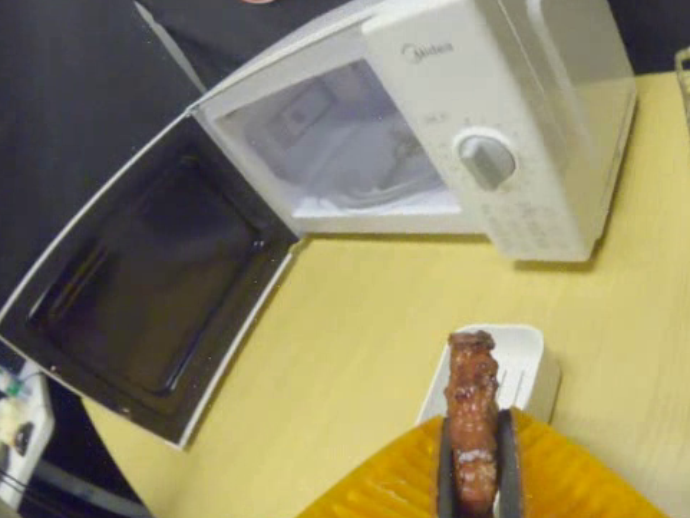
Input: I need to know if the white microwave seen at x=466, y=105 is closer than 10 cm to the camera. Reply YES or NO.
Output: NO.
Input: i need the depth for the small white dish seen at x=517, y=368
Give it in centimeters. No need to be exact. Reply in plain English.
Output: The distance from the camera to the small white dish seen at x=517, y=368 comes out to 27 cm.
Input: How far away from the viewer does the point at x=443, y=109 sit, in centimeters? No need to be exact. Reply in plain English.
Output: The point at x=443, y=109 sits 27 cm from the camera.
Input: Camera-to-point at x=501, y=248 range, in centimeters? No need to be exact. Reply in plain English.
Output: The distance from the camera to the point at x=501, y=248 is 34 cm.
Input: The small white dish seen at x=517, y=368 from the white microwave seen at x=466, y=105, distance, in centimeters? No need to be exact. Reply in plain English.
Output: The real-world distance between the small white dish seen at x=517, y=368 and the white microwave seen at x=466, y=105 is approximately 19 cm.
